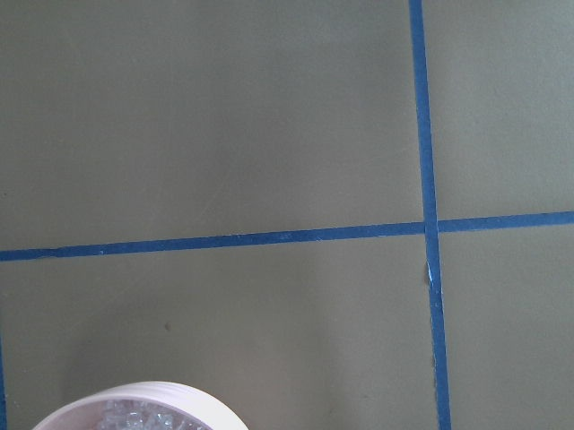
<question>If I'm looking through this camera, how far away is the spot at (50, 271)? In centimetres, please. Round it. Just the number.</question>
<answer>38</answer>
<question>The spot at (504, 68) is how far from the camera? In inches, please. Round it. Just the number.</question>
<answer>13</answer>
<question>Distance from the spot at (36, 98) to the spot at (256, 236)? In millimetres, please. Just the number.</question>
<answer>243</answer>
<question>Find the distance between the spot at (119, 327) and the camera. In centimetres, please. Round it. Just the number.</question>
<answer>38</answer>
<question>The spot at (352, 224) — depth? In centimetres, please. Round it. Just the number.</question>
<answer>35</answer>
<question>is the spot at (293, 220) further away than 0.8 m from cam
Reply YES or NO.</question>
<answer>NO</answer>
